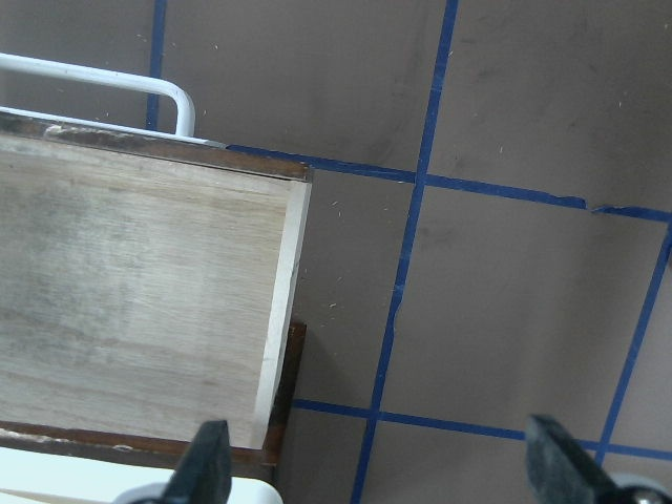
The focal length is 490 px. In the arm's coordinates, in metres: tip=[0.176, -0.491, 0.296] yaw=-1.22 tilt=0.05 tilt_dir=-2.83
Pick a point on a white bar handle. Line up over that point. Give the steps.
White bar handle: at (11, 62)
Going straight down, the gripper lands at: (354, 264)
Gap right in the image ≈ -0.202 m
Gap up in the image ≈ 0.153 m
Image right, in the arm's axes = (cos(yaw), sin(yaw)) = (cos(-1.22), sin(-1.22)) = (0.344, -0.939)
Image up, in the arm's axes = (-sin(yaw), cos(yaw)) = (0.939, 0.344)
Move = gap right × image right + gap up × image up = -0.202 × (0.344, -0.939) + 0.153 × (0.939, 0.344) = (0.074, 0.242) m
New position = tip + move = (0.176, -0.491) + (0.074, 0.242) = (0.250, -0.249) m
Distance to move = √(0.074² + 0.242²) = 0.253 m
Lined up already (within 0.02 m)? 0.253 ≥ 0.02, so no
